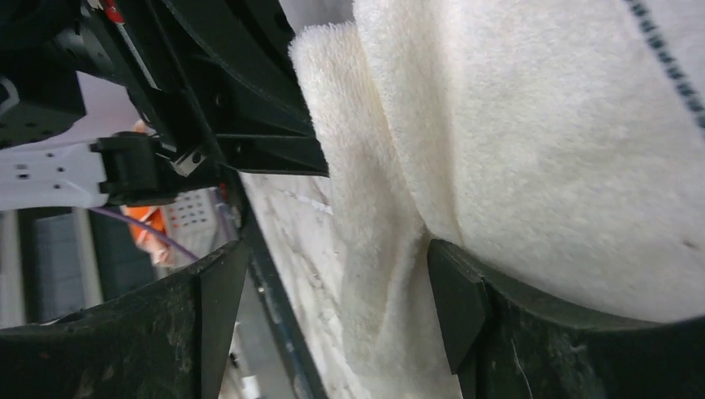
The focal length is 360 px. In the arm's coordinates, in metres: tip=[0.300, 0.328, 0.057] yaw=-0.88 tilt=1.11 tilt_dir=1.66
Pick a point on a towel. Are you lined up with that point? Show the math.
Towel: pixel (507, 112)
Spot straight below the gripper: (422, 222)
Error right in the picture ~ 0.047 m
Error up in the picture ~ 0.056 m
Picture right, in the arm's axes = (cos(yaw), sin(yaw)) = (cos(-0.88), sin(-0.88)) = (0.637, -0.771)
Picture up, in the arm's axes = (-sin(yaw), cos(yaw)) = (0.771, 0.637)
Move = error right * picture right + error up * picture up = 0.047 * (0.637, -0.771) + 0.056 * (0.771, 0.637) = (0.073, -0.001) m
Target = tip + move = (0.300, 0.328) + (0.073, -0.001) = (0.373, 0.327) m
Distance to move = sqrt(0.073**2 + (-0.001)**2) = 0.073 m
Lined up (within 0.02 m)? 0.073 >= 0.02, so no
